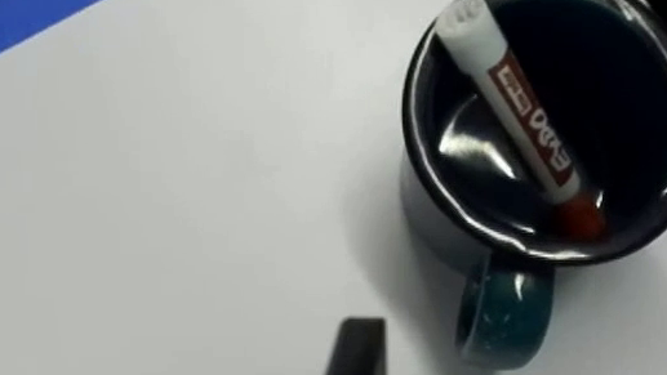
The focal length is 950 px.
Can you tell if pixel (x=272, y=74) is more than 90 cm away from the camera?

No

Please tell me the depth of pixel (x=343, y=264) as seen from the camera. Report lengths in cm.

About 39.0 cm

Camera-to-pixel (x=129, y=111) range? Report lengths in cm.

About 40.8 cm

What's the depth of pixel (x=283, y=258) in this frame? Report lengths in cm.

About 39.1 cm

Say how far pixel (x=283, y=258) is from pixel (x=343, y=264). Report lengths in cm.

About 2.5 cm

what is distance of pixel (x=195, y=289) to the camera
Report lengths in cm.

About 38.9 cm

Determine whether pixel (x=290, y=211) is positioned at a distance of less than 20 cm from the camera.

No

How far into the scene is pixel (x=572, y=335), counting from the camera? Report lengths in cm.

About 38.1 cm

